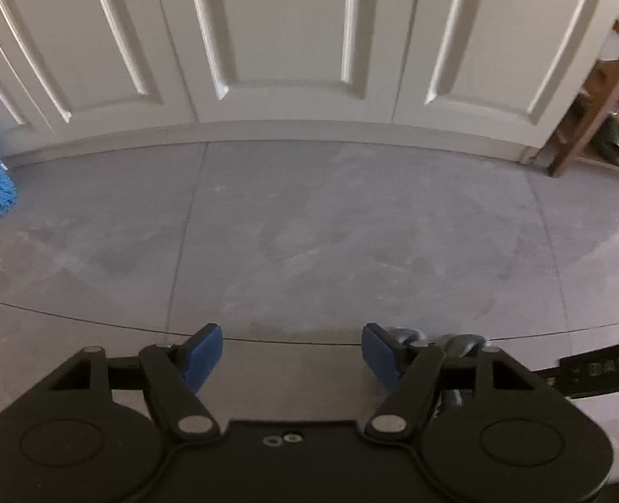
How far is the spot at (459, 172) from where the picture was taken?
66.9 centimetres
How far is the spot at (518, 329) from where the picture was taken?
51.0 centimetres
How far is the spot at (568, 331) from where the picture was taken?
50.3 centimetres
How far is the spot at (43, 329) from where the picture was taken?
48.8 centimetres
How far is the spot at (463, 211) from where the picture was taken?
62.5 centimetres
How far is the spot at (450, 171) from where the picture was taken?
66.9 centimetres
